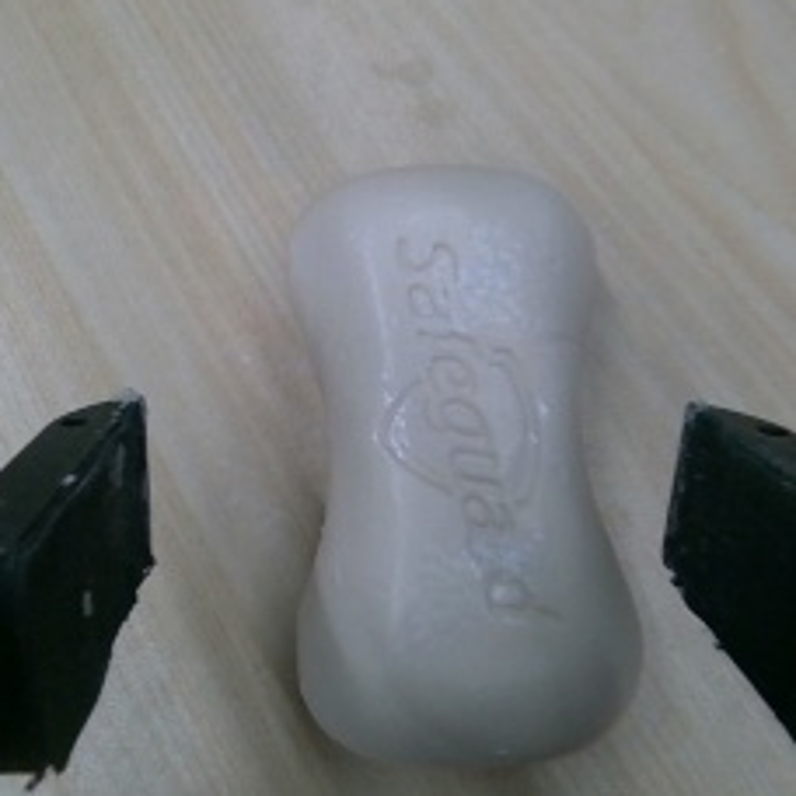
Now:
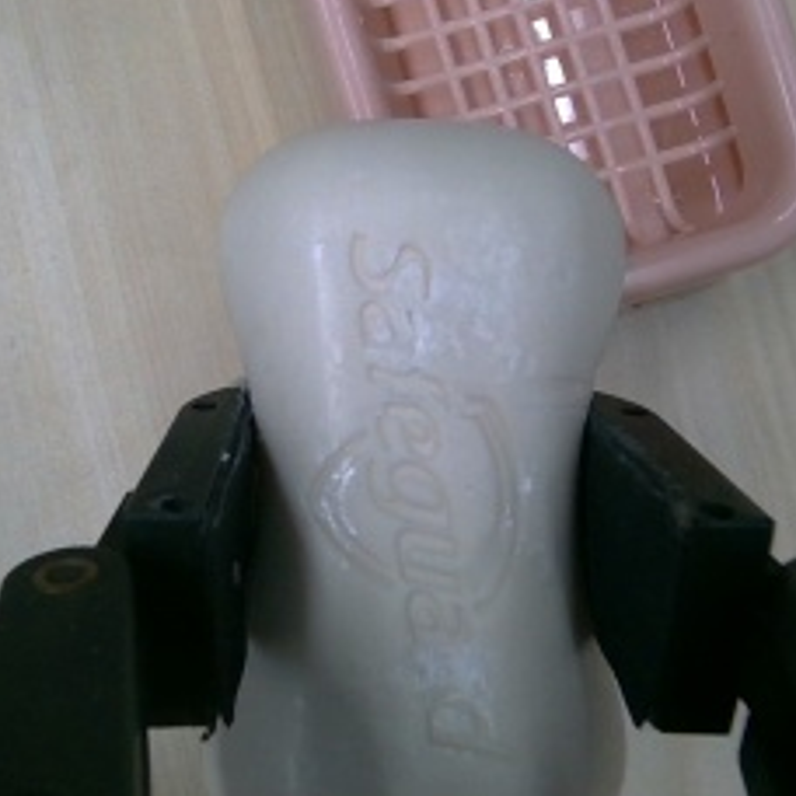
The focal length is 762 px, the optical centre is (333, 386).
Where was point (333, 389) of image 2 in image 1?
moved
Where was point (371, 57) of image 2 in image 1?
out of view
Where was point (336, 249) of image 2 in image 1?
moved
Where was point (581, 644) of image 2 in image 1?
on the gripper
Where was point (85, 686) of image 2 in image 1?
on the gripper
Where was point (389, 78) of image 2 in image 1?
out of view
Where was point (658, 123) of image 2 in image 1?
out of view
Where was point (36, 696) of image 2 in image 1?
on the gripper
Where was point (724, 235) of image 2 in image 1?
out of view
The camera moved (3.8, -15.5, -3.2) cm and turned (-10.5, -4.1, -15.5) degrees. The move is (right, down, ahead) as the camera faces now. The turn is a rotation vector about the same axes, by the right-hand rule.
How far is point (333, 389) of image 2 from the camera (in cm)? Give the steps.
Same point in image 1: it moved, so can't triangulate
Depth ~ 8.1 cm
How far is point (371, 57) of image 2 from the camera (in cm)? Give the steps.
Same point in image 1: out of view, so can't triangulate
Depth ~ 14.4 cm
